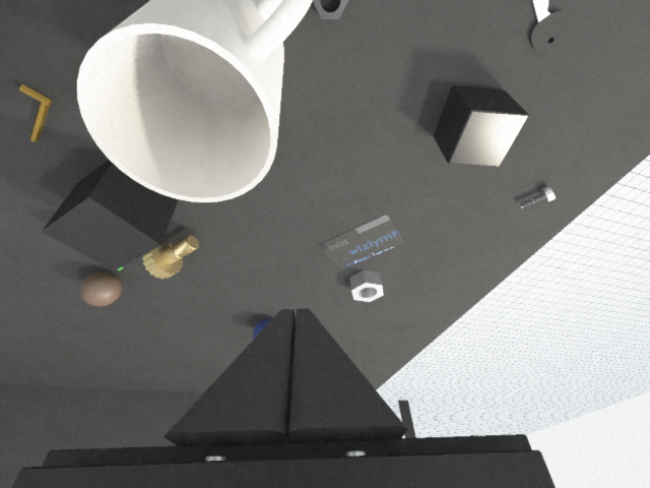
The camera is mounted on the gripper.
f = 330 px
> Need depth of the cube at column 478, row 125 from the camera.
Maybe 0.232 metres.
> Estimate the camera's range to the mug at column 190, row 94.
The camera is 0.239 metres from the mug at column 190, row 94.
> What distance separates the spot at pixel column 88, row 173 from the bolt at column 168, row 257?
About 0.103 metres, straight-line.
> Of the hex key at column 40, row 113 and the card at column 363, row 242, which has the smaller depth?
I'd say the hex key.
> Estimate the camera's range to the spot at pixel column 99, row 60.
About 0.133 metres from the camera.
